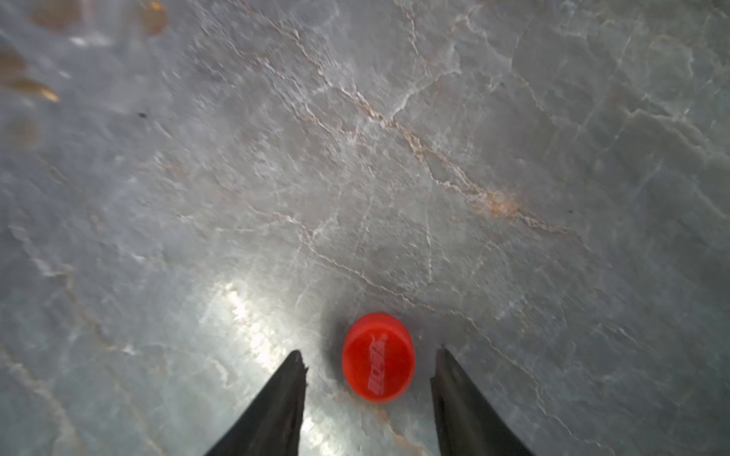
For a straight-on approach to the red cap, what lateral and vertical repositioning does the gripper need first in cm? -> 0.4 centimeters right, then 0.2 centimeters up
